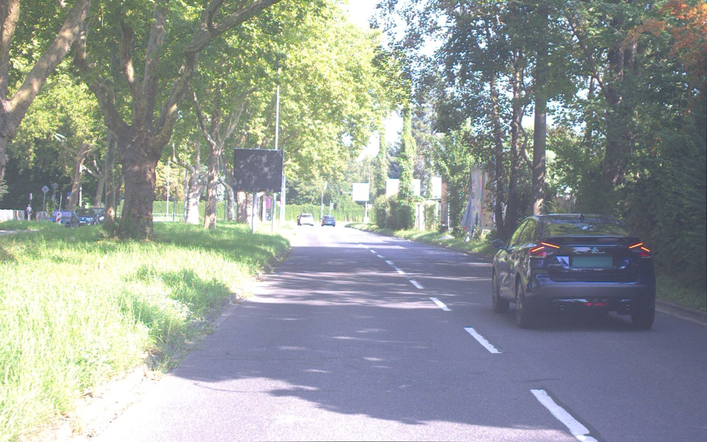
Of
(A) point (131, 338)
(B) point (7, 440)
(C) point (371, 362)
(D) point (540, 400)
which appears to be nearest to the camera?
(B) point (7, 440)

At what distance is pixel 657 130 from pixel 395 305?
794 cm

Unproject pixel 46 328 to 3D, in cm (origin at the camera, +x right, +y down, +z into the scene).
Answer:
(-254, 93, 1055)

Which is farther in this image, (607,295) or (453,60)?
(453,60)

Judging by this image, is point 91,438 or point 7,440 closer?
point 7,440

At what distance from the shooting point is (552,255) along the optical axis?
15.7 m

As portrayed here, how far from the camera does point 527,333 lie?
16329 millimetres

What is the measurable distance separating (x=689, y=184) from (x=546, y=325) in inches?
294

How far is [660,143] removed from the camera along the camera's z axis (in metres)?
25.2

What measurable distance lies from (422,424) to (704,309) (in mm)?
10877

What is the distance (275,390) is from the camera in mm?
11199

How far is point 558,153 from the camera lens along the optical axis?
37737mm

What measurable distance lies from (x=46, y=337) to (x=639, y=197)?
60.8 ft

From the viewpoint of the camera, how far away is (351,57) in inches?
2292

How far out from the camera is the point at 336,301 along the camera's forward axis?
21.7 m

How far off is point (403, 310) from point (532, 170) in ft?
76.8

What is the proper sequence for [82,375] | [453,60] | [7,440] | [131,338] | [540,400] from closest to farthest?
[7,440] < [82,375] < [540,400] < [131,338] < [453,60]

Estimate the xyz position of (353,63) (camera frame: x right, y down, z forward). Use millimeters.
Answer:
(97, -6996, 57898)

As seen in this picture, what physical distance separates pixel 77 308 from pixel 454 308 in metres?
9.41

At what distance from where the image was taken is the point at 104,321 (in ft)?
38.4

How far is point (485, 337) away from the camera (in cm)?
1600

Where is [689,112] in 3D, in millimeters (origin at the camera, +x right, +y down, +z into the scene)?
(6177, -1890, 23016)
